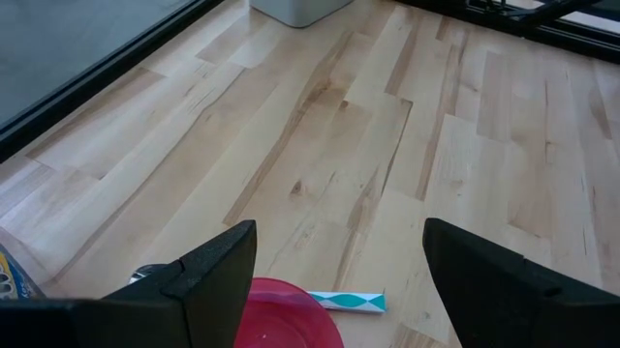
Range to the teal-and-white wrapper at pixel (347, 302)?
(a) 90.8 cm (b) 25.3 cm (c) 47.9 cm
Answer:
b
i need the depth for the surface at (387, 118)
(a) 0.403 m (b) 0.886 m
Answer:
a
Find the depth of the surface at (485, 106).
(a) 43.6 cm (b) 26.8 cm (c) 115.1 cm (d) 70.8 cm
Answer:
a
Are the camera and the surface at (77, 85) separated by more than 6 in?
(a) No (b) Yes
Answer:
b
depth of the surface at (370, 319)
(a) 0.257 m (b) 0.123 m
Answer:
a
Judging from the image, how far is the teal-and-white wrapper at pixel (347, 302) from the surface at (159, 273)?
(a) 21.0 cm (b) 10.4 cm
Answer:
a
